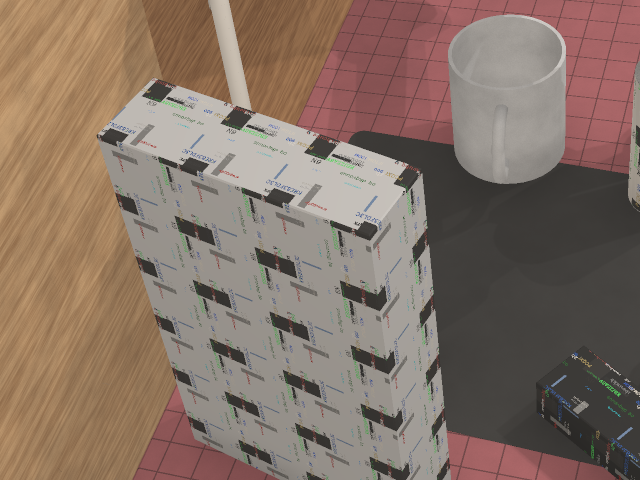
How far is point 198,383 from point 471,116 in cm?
32.3

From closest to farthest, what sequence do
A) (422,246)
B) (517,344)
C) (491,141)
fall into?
(422,246), (517,344), (491,141)

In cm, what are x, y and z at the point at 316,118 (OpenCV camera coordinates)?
(-0.3, -10.6, 121.1)

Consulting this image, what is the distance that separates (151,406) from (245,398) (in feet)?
2.675

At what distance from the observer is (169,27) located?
249.8cm

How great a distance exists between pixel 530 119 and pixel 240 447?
0.343m

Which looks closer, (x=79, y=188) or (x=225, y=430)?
(x=225, y=430)

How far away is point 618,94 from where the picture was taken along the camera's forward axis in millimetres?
1185

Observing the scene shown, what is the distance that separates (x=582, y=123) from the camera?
3.827ft

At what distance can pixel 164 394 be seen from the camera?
1731 millimetres

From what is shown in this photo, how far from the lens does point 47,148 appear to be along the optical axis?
4.453 ft

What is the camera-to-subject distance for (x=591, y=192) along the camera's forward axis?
1111 mm

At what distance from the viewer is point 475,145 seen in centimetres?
111.2

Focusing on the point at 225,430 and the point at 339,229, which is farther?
the point at 225,430

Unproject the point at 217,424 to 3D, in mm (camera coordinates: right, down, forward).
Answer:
(-70, 127, 955)

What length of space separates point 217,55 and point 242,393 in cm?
158.8

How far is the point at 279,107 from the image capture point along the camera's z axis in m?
2.313
